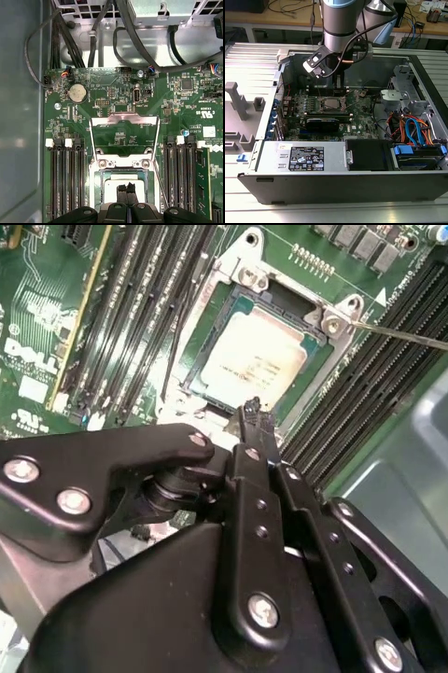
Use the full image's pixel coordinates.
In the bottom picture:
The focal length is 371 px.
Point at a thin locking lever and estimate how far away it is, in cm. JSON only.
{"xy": [409, 337], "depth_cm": 13.4}
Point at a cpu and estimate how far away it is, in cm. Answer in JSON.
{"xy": [255, 365], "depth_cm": 18.0}
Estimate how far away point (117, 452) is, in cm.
9.2
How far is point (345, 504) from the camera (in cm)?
12.6
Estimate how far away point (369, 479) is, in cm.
21.4
